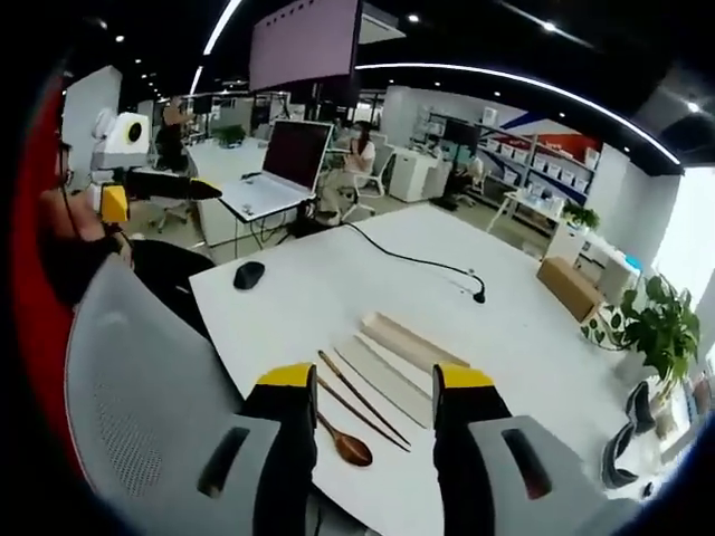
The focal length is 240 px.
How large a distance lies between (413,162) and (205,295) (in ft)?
12.068

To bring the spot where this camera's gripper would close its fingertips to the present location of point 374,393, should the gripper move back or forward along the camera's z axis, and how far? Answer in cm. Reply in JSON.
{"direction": "forward", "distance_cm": 22.3}

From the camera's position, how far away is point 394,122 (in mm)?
5671

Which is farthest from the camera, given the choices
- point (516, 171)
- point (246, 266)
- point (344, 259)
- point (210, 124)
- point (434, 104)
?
point (434, 104)

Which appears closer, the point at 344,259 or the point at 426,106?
the point at 344,259

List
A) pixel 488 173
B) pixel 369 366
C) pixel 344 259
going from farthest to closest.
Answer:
pixel 488 173 → pixel 344 259 → pixel 369 366

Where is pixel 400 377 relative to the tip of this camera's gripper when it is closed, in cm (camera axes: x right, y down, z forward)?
(4.4, 15.4, 25.5)

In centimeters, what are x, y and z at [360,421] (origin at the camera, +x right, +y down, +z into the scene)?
(-1.4, 24.8, 30.3)

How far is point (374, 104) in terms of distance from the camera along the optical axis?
214.88 inches

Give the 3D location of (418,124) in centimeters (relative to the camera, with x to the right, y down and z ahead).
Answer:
(137.1, -382.1, 574.2)

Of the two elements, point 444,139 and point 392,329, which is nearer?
point 392,329

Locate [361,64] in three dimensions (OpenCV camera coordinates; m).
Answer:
(-0.184, -4.540, 4.054)

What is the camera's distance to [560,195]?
3800mm

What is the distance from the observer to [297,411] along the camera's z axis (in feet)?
0.222

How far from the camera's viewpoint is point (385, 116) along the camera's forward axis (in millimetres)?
5572

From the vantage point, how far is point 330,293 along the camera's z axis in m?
0.548

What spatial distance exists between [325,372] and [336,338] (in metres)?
0.080

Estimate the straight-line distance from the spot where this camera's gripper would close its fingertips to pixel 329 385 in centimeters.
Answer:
27.9

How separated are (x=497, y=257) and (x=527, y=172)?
197.17 inches

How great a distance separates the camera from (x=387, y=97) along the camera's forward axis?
17.457 ft

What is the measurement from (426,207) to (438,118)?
573.5 cm

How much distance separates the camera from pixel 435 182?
13.462ft

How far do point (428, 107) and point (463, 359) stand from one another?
6868mm

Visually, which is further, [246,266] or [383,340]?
[246,266]

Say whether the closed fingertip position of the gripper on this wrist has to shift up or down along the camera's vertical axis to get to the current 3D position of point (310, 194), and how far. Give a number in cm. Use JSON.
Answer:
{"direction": "up", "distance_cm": 27.0}

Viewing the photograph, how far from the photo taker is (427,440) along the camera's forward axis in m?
0.283

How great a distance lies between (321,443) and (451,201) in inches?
177.39
